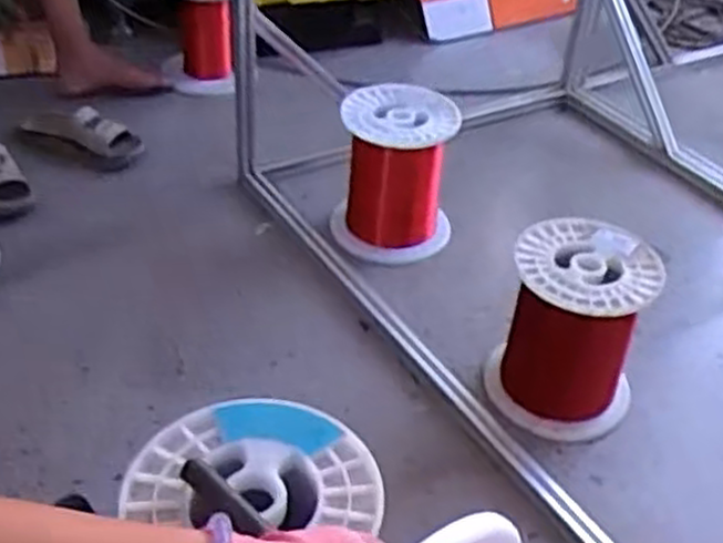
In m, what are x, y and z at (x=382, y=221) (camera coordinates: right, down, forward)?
(0.035, -0.083, 1.474)

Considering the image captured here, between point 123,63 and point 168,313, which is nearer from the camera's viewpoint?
point 168,313

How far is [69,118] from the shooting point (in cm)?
170.6

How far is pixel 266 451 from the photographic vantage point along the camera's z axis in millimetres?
622

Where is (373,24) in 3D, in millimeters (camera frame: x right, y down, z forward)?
(30, -608, 2208)

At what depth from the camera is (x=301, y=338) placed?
4.496 ft

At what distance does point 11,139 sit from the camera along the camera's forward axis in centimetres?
173.5

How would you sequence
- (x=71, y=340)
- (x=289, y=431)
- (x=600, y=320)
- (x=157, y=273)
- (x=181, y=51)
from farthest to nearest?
1. (x=181, y=51)
2. (x=157, y=273)
3. (x=71, y=340)
4. (x=600, y=320)
5. (x=289, y=431)

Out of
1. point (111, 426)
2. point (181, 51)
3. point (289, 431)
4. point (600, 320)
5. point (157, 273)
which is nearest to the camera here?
point (289, 431)

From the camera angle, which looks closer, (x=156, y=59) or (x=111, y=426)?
(x=111, y=426)

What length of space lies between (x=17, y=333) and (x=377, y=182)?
0.61 m

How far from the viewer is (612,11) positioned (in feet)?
6.29

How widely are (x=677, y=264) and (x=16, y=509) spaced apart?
4.496 ft

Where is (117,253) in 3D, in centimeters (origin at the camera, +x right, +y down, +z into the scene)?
(-43.3, -3.2, 159.1)

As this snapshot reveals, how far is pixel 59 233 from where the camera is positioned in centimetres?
159.2

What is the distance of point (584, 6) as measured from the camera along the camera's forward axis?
78.99 inches

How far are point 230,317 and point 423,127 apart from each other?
1.432 ft

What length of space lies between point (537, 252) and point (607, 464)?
306 millimetres

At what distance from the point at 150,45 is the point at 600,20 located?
1.03m

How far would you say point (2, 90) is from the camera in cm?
202.8

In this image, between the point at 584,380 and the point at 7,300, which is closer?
the point at 584,380

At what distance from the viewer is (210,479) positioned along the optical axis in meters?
0.58

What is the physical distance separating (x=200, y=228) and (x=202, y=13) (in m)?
0.52
